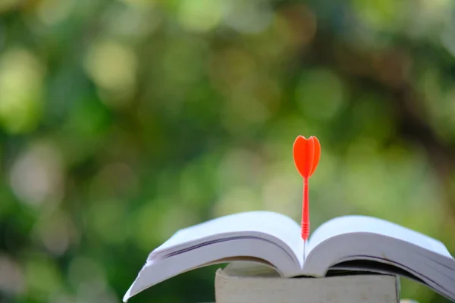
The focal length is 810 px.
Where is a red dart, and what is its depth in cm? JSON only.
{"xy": [305, 170], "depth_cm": 61.8}
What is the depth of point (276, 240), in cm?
57.3
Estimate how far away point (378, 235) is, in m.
0.572
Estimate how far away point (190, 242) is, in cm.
58.1
